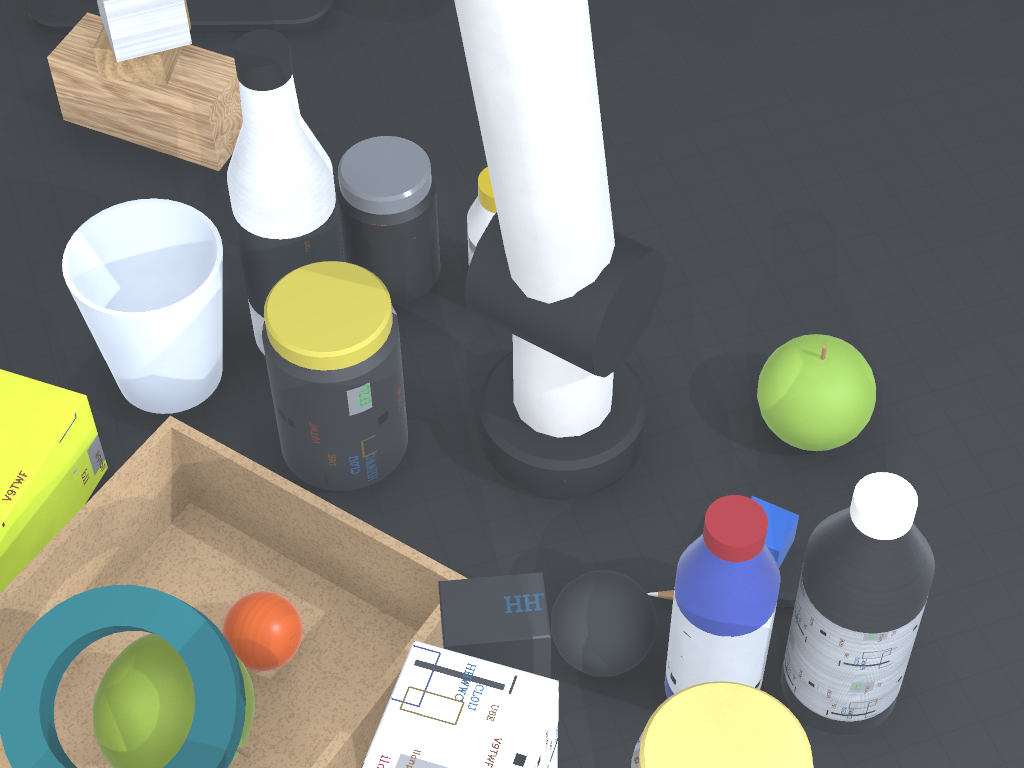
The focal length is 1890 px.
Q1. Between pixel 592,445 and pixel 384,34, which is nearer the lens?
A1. pixel 592,445

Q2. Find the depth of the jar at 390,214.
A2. 113 centimeters

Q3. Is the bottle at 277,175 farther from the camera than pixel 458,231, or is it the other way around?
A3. pixel 458,231

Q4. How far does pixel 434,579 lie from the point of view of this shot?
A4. 99 centimeters

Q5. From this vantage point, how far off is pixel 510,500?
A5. 110 centimeters

